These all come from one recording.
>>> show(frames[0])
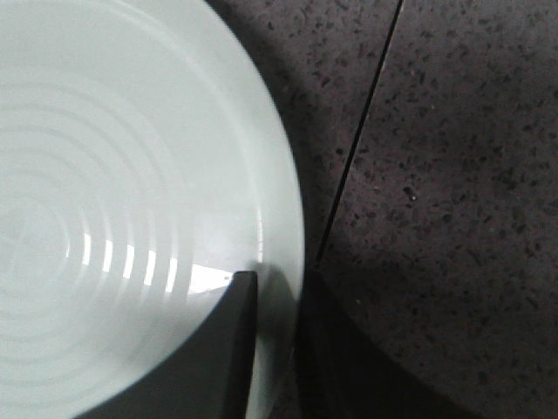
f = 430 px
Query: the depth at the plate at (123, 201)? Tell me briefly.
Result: About 104 mm.
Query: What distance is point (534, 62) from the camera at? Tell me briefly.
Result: Close to 124 mm.
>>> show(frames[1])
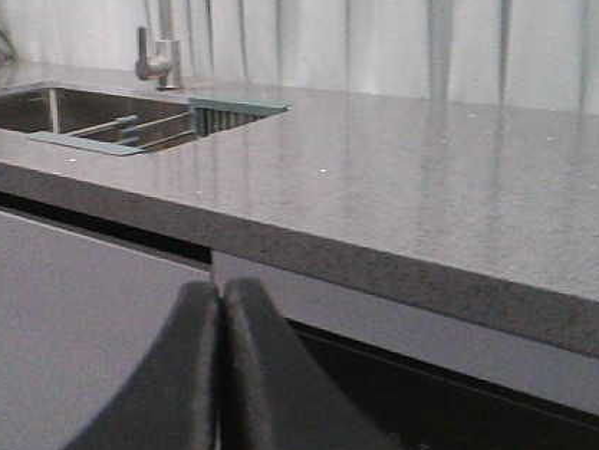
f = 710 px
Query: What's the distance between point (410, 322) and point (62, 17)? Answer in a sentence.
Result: The distance is about 1303 mm.
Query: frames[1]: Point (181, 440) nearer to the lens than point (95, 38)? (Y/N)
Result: Y
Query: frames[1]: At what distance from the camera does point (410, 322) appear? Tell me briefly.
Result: Roughly 602 mm.
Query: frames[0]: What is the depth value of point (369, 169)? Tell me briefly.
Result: Roughly 129 mm from the viewpoint.
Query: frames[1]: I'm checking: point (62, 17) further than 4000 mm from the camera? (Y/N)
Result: N
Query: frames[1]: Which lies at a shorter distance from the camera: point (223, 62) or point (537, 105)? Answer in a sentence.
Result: That would be point (537, 105).
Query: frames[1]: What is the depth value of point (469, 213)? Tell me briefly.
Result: About 670 mm from the camera.
